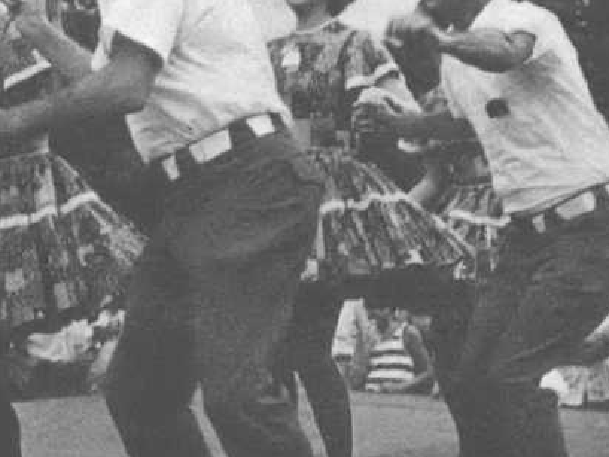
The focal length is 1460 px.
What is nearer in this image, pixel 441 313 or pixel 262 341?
pixel 262 341

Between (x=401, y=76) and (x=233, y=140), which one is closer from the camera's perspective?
(x=233, y=140)

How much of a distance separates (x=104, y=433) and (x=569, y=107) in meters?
3.48

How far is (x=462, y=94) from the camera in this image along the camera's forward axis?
386 cm

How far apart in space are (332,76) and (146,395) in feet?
5.99

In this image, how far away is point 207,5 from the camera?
2.84 meters

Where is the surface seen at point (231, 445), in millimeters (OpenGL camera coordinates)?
(-138, -410, -2747)

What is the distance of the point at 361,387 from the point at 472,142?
14.2 feet

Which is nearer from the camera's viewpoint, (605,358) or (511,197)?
(511,197)

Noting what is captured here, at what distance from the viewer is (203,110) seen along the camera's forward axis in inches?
113

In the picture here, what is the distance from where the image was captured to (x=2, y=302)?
3.44 meters

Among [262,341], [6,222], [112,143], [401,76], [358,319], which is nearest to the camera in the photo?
[262,341]

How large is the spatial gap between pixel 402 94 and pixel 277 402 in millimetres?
1917

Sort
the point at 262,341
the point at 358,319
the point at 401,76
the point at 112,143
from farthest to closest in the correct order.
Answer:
1. the point at 358,319
2. the point at 112,143
3. the point at 401,76
4. the point at 262,341

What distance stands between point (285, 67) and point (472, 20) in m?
0.89

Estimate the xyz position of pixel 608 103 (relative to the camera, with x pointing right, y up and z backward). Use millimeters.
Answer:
(1364, 562, -6519)

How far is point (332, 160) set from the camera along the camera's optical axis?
451 cm

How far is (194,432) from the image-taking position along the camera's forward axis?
9.64 feet

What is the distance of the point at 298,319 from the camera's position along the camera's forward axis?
4.46m

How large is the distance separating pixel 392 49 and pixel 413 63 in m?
0.28

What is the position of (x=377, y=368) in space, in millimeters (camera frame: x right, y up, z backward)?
(460, -882, -9169)

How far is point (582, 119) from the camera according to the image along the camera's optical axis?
3.64 metres

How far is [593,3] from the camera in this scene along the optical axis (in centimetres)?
616
